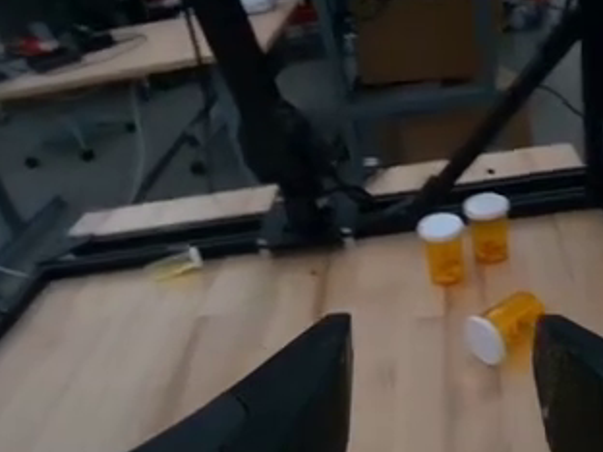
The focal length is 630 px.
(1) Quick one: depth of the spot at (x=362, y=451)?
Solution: 50.8 centimeters
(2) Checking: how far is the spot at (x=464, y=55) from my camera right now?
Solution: 235.2 centimeters
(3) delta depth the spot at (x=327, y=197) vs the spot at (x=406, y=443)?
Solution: 30.1 centimeters
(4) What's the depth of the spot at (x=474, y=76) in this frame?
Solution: 239.2 centimeters
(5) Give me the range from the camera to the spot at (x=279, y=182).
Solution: 76.9 centimeters
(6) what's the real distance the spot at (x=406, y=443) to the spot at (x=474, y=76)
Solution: 212.3 centimeters
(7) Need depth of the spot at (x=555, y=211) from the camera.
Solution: 72.9 centimeters
